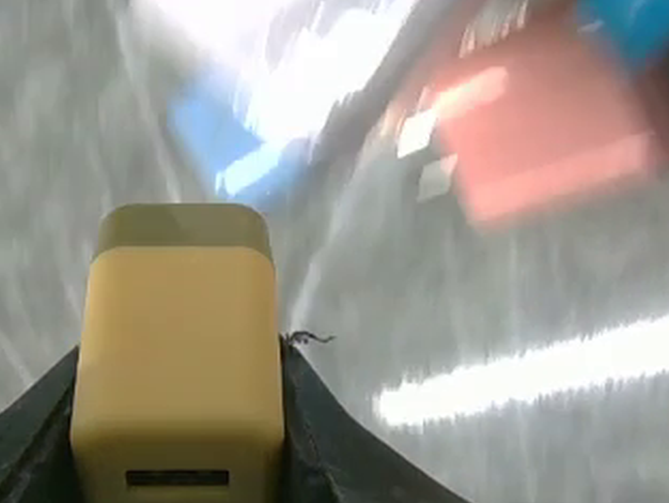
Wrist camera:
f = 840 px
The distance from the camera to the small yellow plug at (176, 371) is 0.103 m.
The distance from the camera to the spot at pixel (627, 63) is 0.177 m.
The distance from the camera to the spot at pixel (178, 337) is 0.107 m.
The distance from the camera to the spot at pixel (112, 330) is 0.107 m.
